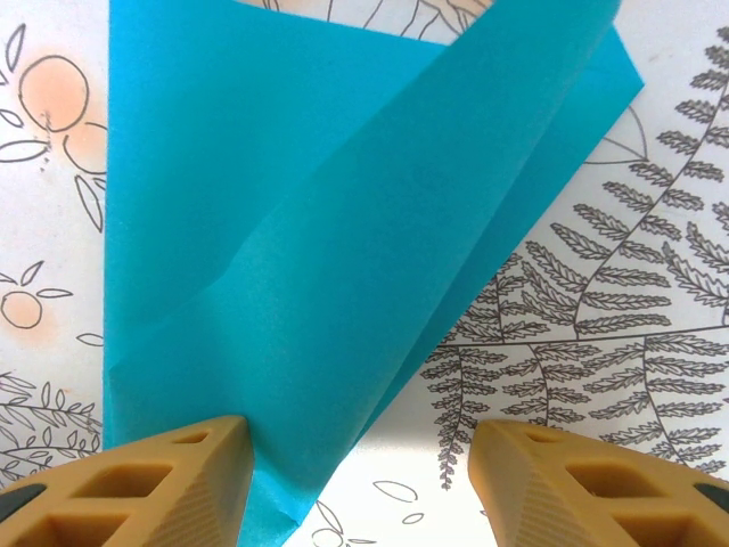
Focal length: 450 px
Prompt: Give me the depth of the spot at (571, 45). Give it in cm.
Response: 6.5

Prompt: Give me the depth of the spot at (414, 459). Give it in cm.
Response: 9.2

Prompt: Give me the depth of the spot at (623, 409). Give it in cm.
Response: 8.6

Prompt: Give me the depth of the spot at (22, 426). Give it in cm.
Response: 9.6

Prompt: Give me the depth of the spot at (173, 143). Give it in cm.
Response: 7.5

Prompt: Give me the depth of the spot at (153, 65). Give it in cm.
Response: 7.1

